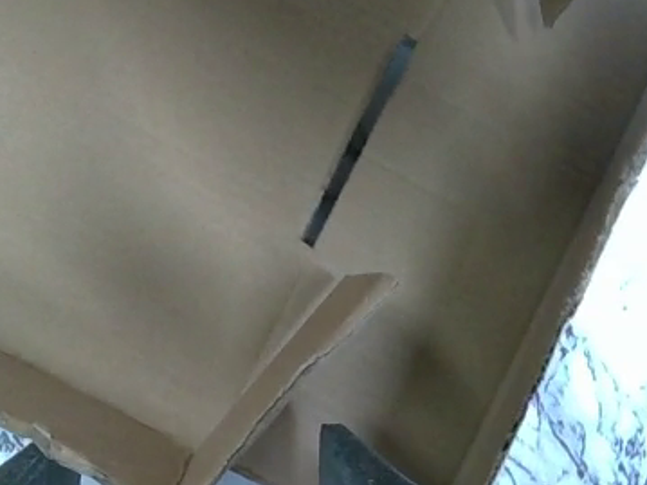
Q: If you had to nudge the narrow slit into the gripper's reach, which direction, right or left, in the camera frame would you nudge it?
Options: left | right
A: left
Q: Which side of the narrow slit is its far side from the gripper, right or left, as the camera sees it?
Options: right | left
A: right
Q: Is the box seen at column 26, row 150 less or more of a hazard to an arm working on the left side of the view than to one on the right?
Options: less | more
A: more
